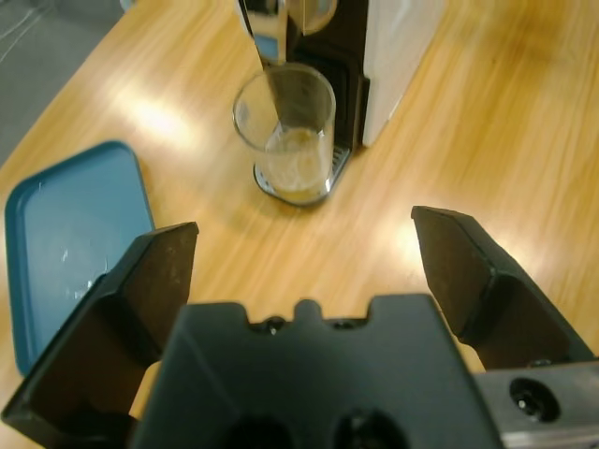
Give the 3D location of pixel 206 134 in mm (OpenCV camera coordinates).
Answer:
(-117, -127, 327)

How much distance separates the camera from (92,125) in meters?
0.351

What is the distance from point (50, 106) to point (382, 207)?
1.509ft

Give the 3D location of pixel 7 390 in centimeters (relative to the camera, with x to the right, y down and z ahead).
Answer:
(-30.7, 15.3, 27.1)

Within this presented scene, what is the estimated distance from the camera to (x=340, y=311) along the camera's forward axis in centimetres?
25.8

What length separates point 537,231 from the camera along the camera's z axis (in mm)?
257

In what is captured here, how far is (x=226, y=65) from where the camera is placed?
0.352 metres

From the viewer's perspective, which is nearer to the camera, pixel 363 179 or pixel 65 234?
pixel 363 179

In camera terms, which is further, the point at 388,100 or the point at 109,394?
the point at 388,100

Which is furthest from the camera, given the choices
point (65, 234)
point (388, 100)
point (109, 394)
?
point (65, 234)

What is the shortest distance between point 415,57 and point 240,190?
0.223 metres

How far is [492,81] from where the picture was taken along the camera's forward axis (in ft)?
0.993

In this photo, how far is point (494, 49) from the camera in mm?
314

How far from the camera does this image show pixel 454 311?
91 mm

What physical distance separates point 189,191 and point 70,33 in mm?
2183

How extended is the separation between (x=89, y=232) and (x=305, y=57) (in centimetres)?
29.2

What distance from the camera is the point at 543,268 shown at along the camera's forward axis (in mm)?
248
